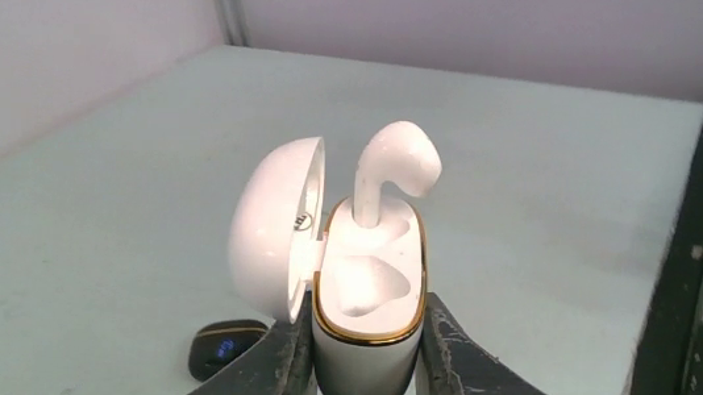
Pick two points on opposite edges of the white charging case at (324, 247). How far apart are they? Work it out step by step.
True span ≈ 4.9 cm
Endpoints: (257, 167), (415, 357)
Span in the image = √((415 - 257)² + (357 - 167)²) = 247 px
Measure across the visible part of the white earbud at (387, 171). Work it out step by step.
True span ≈ 2.1 cm
Endpoints: (354, 193), (432, 144)
Span in the image = √((432 - 354)² + (193 - 144)²) = 92 px
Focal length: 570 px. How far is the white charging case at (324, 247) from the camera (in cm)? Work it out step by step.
Depth = focal length × true span / span in the image = 570 × 4.9 / 247 = 11.3 cm
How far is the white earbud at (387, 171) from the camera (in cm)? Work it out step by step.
Depth = focal length × true span / span in the image = 570 × 2.1 / 92 = 13.0 cm
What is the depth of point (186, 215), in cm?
52.9
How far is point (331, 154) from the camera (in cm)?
59.0
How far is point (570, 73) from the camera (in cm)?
69.3
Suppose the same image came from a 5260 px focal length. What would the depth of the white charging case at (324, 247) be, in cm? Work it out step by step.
Depth = focal length × true span / span in the image = 5260 × 4.9 / 247 = 104.3 cm
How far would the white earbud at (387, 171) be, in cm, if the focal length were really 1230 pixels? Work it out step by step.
Depth = focal length × true span / span in the image = 1230 × 2.1 / 92 = 28.1 cm
